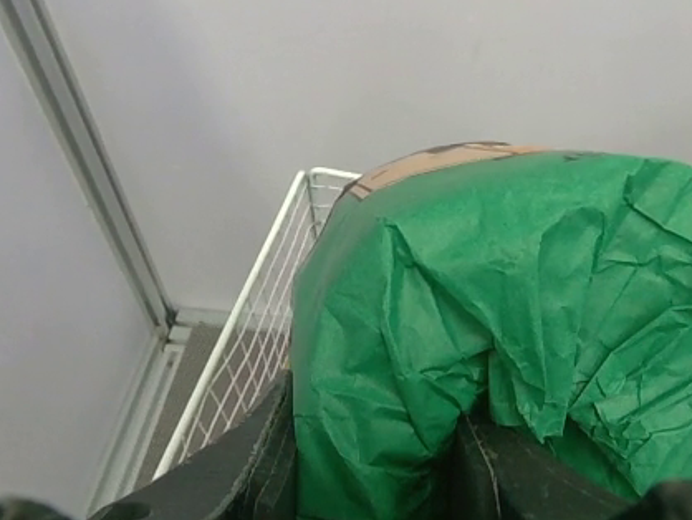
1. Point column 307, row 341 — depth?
Approximately 10.8 cm.
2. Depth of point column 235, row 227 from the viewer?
76.9 cm, roughly.
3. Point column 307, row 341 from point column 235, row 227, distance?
About 67.4 cm.
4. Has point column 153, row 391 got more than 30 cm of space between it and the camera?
Yes
